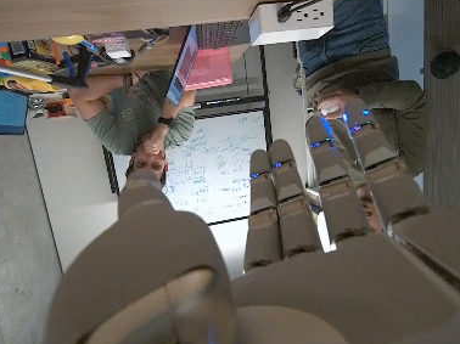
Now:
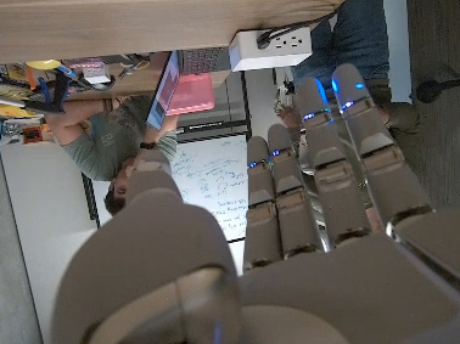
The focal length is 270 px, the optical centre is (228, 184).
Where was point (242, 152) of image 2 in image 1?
[259, 129]
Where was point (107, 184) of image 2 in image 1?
[128, 158]
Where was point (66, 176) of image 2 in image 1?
[88, 150]
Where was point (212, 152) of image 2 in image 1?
[229, 128]
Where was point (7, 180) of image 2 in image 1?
[34, 152]
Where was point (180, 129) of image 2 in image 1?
[197, 105]
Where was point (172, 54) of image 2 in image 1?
[191, 28]
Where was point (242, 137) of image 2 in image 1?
[260, 113]
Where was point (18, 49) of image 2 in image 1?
[46, 25]
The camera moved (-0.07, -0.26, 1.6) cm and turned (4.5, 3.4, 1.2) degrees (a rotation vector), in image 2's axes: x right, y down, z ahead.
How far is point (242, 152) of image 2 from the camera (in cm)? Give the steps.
Match in image 1: (259, 129)
Lens distortion: small
Corrected for the turn = (259, 129) rotated by (-4.5, -3.4, -1.2) degrees = (242, 151)
Disparity in y = 151 - 152 = -1 px, too small to triangulate
Depth ≈ 221.0 cm
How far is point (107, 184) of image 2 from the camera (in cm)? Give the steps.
Match in image 1: (128, 158)
Lens distortion: small
Corrected for the turn = (128, 158) rotated by (-4.5, -3.4, -1.2) degrees = (109, 181)
Disparity in y = 181 - 184 = -3 px, too small to triangulate
Depth ≈ 198.2 cm
